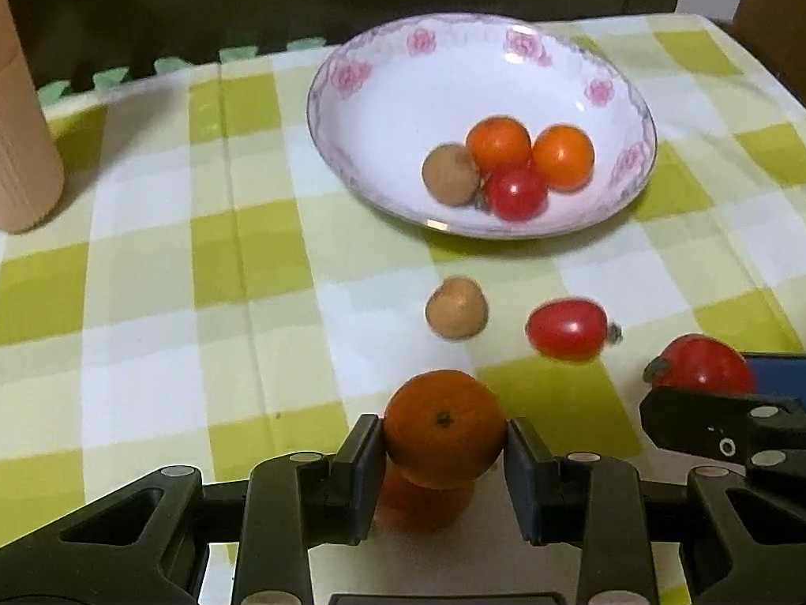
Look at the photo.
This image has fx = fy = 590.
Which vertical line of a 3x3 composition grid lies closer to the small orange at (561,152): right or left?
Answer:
right
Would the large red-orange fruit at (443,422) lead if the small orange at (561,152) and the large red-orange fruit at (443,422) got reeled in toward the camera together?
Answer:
yes
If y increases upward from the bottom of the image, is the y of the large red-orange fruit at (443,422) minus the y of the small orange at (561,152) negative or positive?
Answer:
negative
